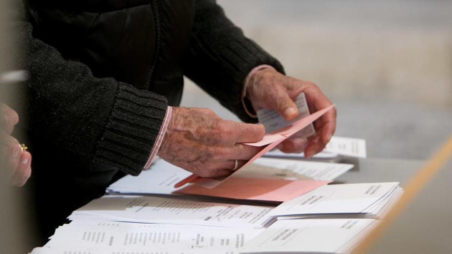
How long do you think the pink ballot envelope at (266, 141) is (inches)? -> Roughly 9.6 in.
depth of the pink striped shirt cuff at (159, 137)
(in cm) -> The camera is 112.4 cm from the pink striped shirt cuff at (159, 137).
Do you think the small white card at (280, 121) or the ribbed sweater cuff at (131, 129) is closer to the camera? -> The ribbed sweater cuff, it seems.
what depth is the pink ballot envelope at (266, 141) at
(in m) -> Looks like 1.210 m.
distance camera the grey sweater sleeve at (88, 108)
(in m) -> That's 1.106 m.
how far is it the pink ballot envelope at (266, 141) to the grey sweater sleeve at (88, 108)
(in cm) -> I get 25.0 cm.
